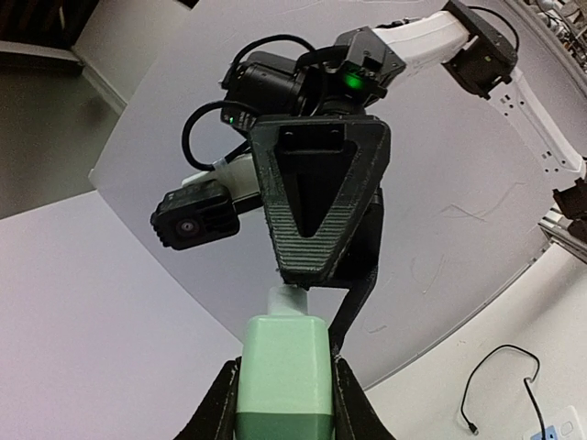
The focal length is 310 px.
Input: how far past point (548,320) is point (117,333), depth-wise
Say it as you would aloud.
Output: eighteen centimetres
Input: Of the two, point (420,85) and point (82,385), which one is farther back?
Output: point (420,85)
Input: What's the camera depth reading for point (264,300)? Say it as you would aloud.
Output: seventy-five centimetres
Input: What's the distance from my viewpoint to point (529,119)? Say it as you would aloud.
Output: thirty-three centimetres
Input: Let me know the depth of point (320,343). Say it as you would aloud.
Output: eight centimetres
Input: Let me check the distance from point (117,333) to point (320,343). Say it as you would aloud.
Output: sixty-three centimetres
